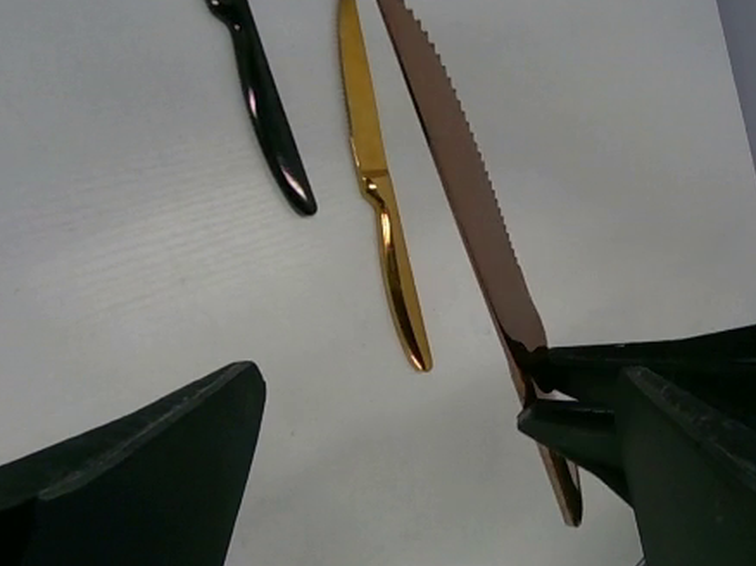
If you reflected this image in a mirror held along its bottom edge, would the reflection show the black knife near [245, 50] to the left or right of the gold knife near [375, 171]? left
Is the black knife near [245, 50] closer to the left or right edge of the photo? left
